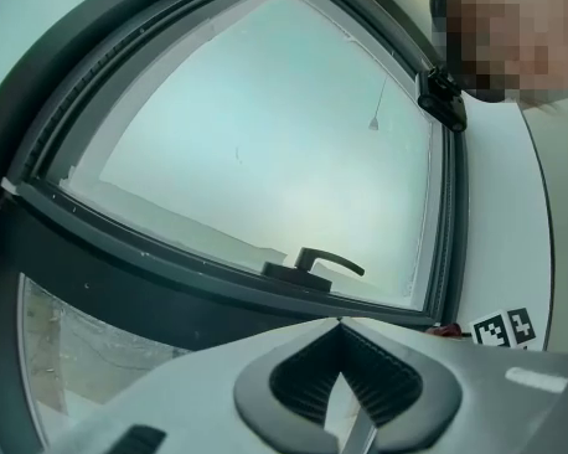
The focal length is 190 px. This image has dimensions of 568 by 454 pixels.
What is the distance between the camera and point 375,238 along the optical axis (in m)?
0.393

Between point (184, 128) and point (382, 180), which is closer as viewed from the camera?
point (184, 128)

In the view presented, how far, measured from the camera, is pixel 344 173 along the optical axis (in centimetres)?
37.1

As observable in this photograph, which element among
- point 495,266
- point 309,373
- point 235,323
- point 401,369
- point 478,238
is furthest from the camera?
point 478,238

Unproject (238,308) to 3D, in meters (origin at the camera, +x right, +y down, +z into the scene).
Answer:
(-0.057, 0.097, 0.222)

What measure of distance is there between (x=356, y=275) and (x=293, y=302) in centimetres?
18.7

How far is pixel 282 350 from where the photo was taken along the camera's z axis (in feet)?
0.245

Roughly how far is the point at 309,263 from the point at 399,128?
51.3 cm

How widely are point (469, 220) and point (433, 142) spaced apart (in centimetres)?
33.7

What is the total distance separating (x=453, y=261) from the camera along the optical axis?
0.386m

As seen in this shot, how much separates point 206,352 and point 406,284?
0.519 meters

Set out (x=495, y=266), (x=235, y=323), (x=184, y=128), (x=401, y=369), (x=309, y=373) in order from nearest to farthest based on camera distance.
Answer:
(x=401, y=369), (x=309, y=373), (x=235, y=323), (x=184, y=128), (x=495, y=266)

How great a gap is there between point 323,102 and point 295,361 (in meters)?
0.452

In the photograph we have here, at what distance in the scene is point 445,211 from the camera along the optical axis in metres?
0.425

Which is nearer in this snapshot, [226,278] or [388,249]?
[226,278]

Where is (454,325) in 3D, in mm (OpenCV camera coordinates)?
(330, 207, 250)

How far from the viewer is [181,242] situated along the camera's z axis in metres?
0.262

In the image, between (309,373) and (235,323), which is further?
(235,323)

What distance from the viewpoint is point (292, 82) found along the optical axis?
1.120 feet

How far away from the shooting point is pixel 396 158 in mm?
445

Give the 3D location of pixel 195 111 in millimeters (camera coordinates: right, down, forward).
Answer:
(-151, -183, 277)

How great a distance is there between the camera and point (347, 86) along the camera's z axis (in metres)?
0.399

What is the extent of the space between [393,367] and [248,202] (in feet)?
0.914
